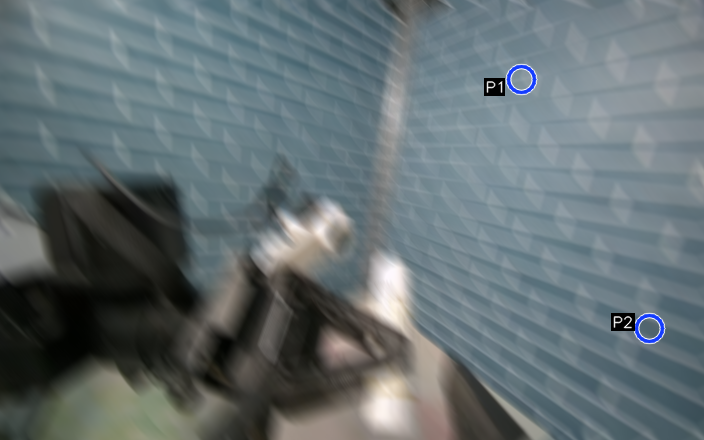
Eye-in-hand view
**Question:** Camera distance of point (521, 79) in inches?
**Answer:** 20.2

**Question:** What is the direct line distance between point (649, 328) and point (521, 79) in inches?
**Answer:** 18.2

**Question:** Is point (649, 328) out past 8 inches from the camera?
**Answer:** Yes.

